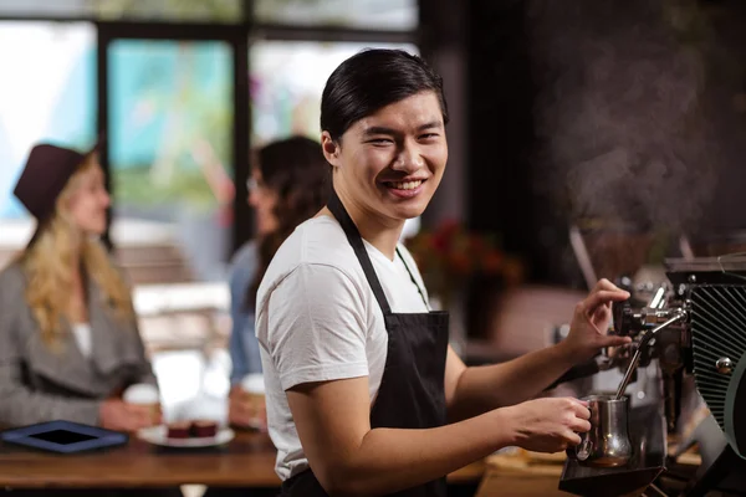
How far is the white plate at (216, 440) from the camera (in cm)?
251.9
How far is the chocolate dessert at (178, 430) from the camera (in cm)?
250.6
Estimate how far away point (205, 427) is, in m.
2.523
